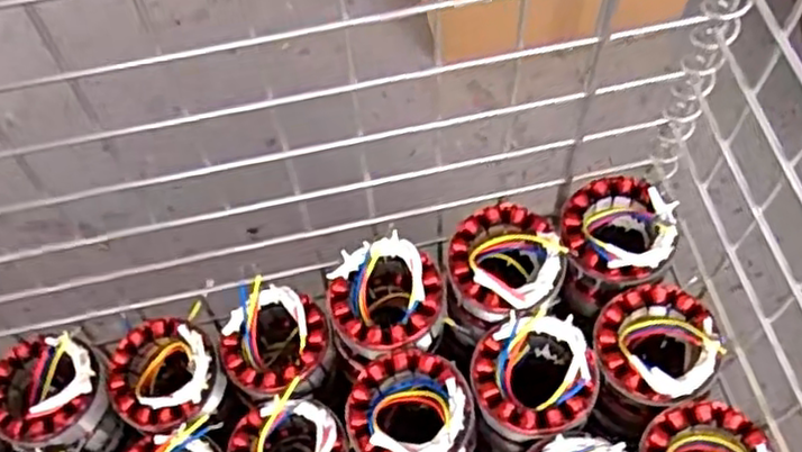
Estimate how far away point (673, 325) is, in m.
0.530
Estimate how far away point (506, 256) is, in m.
0.556
